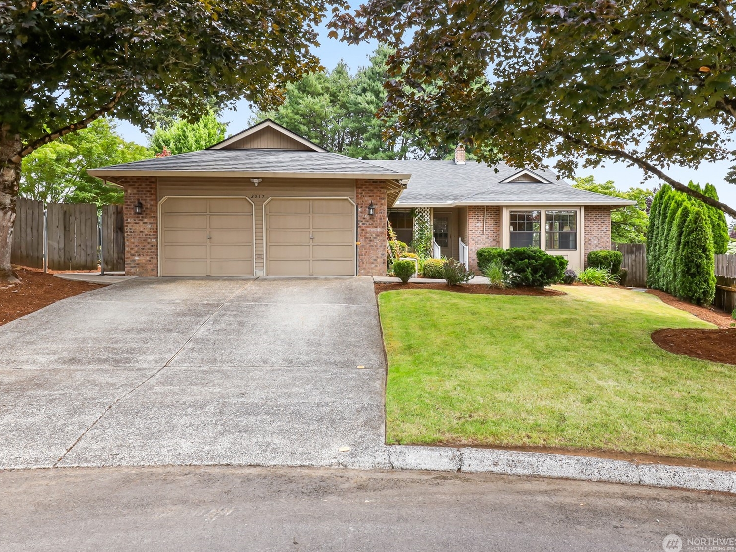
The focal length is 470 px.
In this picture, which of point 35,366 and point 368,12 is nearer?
point 35,366

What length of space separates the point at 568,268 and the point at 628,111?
10.1 metres

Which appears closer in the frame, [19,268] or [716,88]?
[716,88]

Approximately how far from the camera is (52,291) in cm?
972

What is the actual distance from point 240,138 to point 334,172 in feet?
13.9

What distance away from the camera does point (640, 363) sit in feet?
19.1

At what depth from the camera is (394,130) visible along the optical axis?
8.11 meters

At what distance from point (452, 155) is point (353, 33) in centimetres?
2110

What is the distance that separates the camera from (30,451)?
145 inches

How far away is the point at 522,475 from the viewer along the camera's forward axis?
3.53 meters

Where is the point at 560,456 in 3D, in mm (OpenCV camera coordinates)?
(1473, 1384, 3650)

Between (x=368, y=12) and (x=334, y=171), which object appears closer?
(x=368, y=12)

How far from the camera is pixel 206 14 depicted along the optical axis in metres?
7.97

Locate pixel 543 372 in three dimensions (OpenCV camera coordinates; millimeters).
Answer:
(2043, 1115, 5519)

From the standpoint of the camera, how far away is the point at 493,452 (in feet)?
12.1

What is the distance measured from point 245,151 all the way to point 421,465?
12.8 meters

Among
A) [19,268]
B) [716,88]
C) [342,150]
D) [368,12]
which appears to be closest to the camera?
[716,88]

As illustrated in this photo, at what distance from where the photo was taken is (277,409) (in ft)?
15.1

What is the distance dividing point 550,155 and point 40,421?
360 inches

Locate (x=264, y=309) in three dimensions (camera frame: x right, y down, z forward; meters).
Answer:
(-1.95, 0.64, 8.92)

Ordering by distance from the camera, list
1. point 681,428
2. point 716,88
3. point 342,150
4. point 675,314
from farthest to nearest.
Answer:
point 342,150 → point 675,314 → point 716,88 → point 681,428

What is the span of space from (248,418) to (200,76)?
7.66 metres

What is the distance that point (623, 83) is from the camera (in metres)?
5.86
